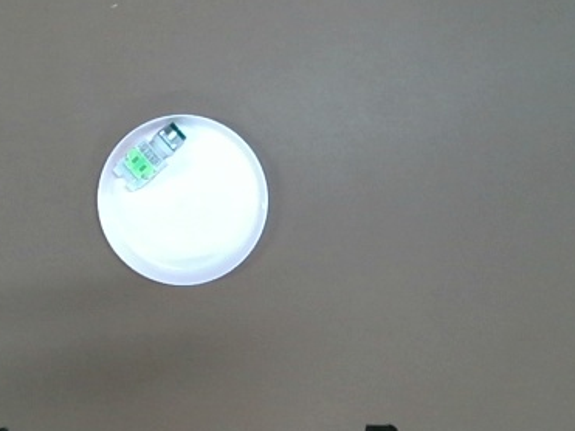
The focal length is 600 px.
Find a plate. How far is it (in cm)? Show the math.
Location: (191, 224)
Opposite edges: (98, 199), (267, 199)
Apparent size = 267 - 98 = 169 px
Physical size ≈ 18.5 cm
Depth = focal length · physical size / apparent size = 600 · 18.5 / 169 = 65.7 cm
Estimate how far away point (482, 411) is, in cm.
68.1
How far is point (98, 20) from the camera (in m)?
0.66
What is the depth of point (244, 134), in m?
0.66
